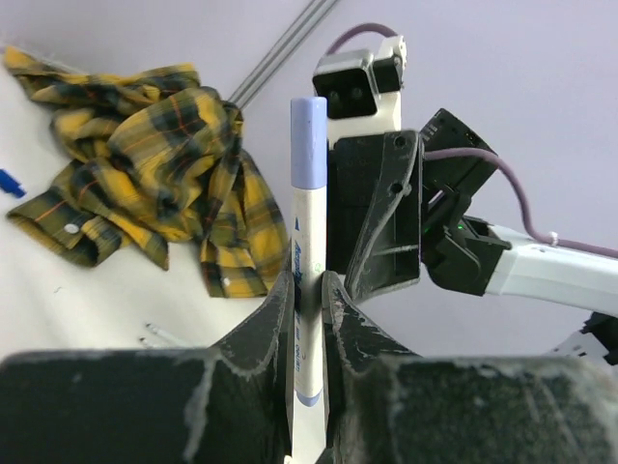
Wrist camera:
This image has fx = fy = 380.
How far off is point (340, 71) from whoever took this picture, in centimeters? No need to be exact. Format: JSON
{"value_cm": 25}
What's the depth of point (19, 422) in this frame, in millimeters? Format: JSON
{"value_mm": 31}
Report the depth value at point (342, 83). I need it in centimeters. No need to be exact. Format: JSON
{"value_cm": 26}
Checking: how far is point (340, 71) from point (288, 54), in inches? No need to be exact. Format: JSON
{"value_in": 27}
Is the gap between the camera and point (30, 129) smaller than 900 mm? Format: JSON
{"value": true}
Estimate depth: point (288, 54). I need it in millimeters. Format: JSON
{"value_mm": 875}
